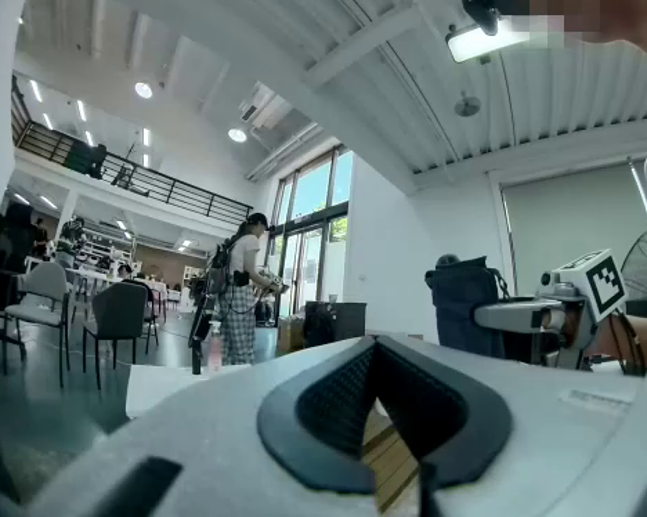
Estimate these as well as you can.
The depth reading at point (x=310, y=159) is 5.38 meters.
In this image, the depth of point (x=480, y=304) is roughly 0.20 meters.
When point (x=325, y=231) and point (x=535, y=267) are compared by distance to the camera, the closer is point (x=535, y=267).
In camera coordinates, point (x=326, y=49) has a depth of 1.14 meters.
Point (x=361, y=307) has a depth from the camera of 2.48 meters.
